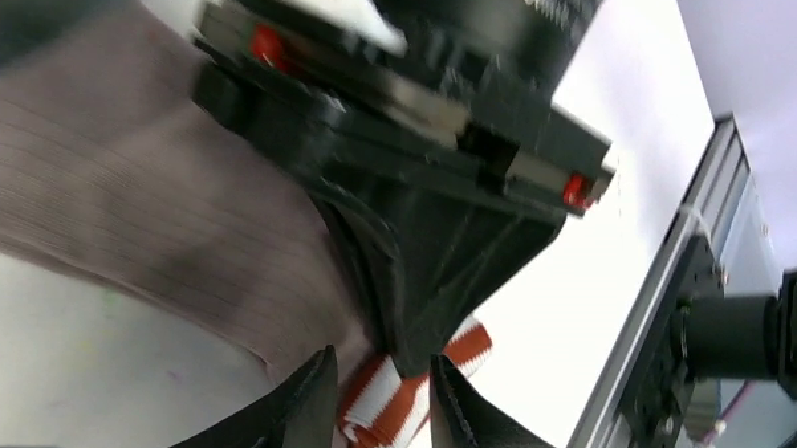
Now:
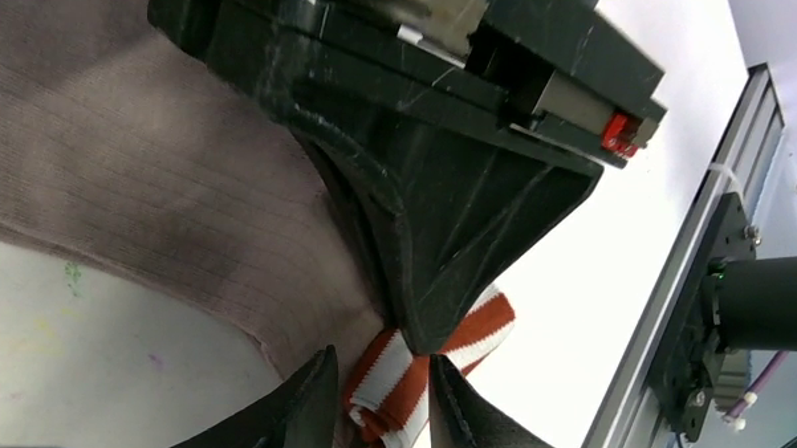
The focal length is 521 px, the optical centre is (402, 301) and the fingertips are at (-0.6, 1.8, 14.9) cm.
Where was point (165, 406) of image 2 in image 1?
[182, 418]
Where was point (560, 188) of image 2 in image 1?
[529, 235]
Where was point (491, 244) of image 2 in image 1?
[471, 281]
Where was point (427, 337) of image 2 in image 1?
[414, 362]
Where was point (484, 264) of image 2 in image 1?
[465, 297]
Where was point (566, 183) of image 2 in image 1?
[534, 231]
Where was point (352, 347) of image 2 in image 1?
[346, 369]
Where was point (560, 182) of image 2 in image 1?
[529, 230]
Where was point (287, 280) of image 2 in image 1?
[290, 308]
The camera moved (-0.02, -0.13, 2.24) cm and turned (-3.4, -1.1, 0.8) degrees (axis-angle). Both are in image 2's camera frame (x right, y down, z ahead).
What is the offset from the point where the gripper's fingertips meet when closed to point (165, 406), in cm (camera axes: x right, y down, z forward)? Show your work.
Match in image 1: (182, 418)
Lens distortion: small
Without the rotation = (182, 418) rotated by (3.4, 1.1, -0.8) degrees = (198, 388)
Parallax in x = 198 − 165 = 33 px
Pixels from centre = 198 − 402 = -204 px
Depth = (focal length × move right − pixels from centre × move ahead) / parallax = (521 × (-0.02) − (-204) × 2.24) / 33 = (-10.42 − (-456.96)) / 33 = 446.54 / 33 = 13.5 cm
Right of the camera = (x − centre x) × depth / focal length = (165 − 402) × 13.5 / 521 = -6.1 cm
Down from the camera = (y − centre y) × depth / focal length = (406 − 301) × 13.5 / 521 = 2.7 cm
From the fingertips = (right, down, depth) − fingertips = (-6.1, 2.7, 13.5) − (-0.6, 1.8, 14.9) = (-5.5, 0.9, -1.4) cm
Between the fingers? no
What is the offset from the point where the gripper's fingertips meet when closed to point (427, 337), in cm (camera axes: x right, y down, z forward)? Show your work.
Match in image 1: (414, 362)
Lens distortion: small
Without the rotation = (414, 362) rotated by (3.4, 1.1, -0.8) degrees = (425, 331)
Parallax in y = 331 − 337 = -6 px, too small to triangulate
Estimated depth ≈ 16.1 cm
Right of the camera = (x − centre x) × depth / focal length = (427 − 402) × 16.1 / 521 = 0.8 cm
Down from the camera = (y − centre y) × depth / focal length = (337 − 301) × 16.1 / 521 = 1.1 cm
From the fingertips = (right, down, depth) − fingertips = (0.8, 1.1, 16.1) − (-0.6, 1.8, 14.9) = (1.4, -0.7, 1.2) cm
Between the fingers? maybe
